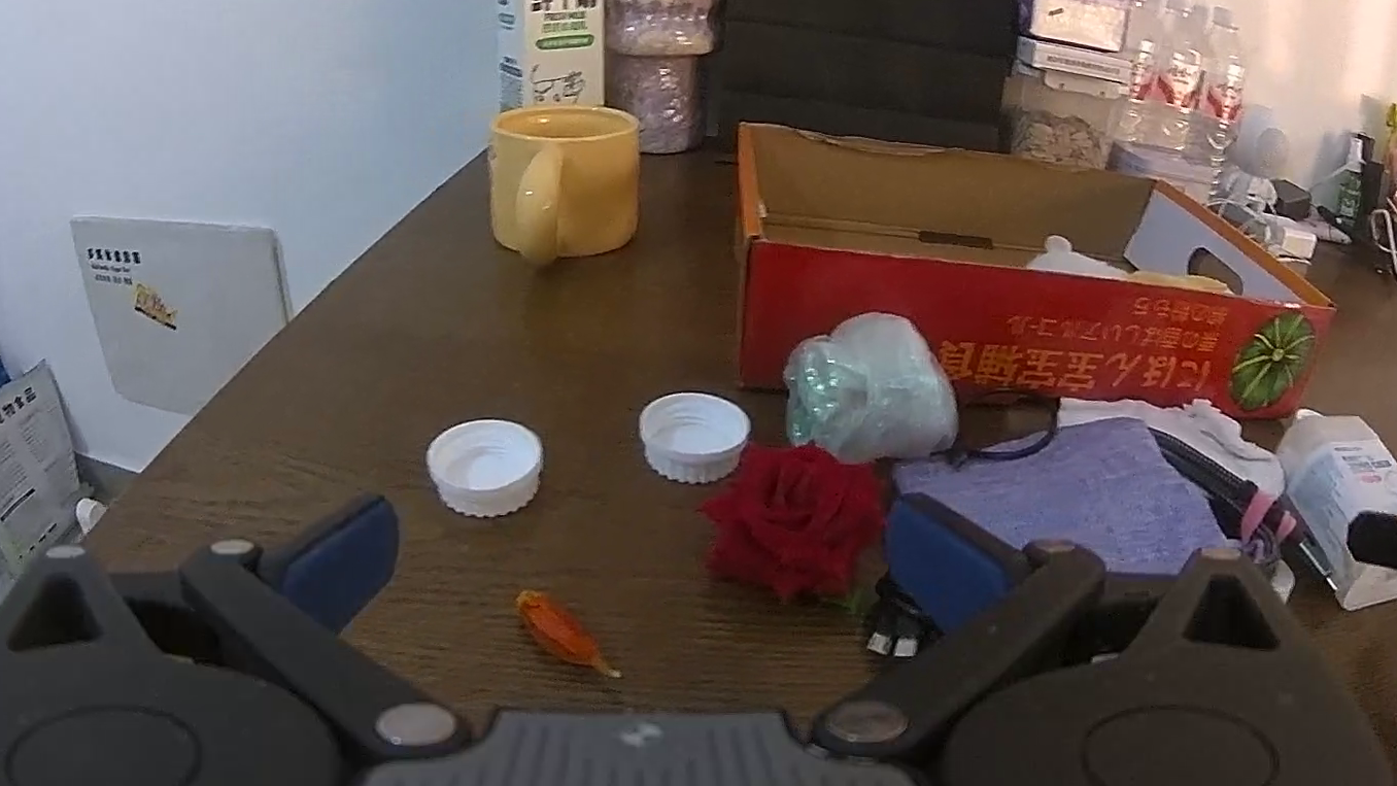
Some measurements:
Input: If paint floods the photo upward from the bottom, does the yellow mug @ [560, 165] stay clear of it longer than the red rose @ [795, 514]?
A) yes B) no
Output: A
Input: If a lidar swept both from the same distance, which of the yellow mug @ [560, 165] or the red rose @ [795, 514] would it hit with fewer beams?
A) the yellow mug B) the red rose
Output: B
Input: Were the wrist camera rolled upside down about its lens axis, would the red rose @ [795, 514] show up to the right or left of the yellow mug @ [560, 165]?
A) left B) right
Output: A
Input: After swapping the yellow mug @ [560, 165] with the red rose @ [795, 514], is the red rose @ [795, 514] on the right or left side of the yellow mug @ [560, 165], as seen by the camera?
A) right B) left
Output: B
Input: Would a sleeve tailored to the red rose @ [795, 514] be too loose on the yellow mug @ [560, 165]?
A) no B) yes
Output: A
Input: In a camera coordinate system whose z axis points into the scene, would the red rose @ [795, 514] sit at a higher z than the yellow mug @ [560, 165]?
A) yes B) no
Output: B
